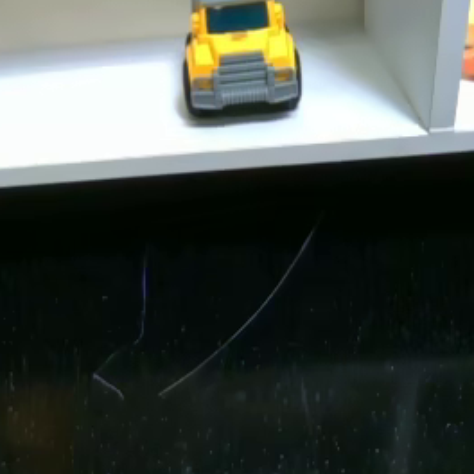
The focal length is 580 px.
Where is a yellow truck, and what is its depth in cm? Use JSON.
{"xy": [243, 58], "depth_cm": 29.6}
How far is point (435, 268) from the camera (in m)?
0.352
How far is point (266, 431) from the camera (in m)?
0.268
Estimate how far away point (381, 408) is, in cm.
27.2
